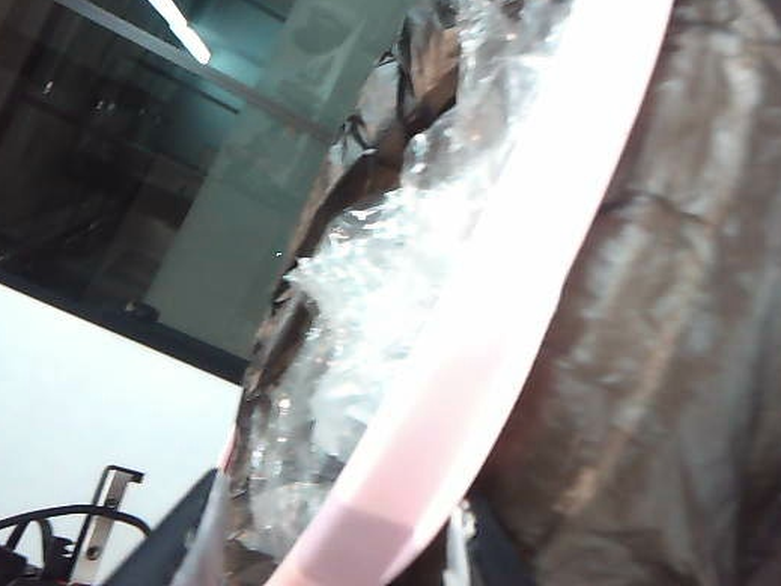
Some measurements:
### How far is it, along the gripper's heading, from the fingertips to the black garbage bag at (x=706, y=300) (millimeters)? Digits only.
22

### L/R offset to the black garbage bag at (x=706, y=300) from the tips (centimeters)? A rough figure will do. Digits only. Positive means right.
5

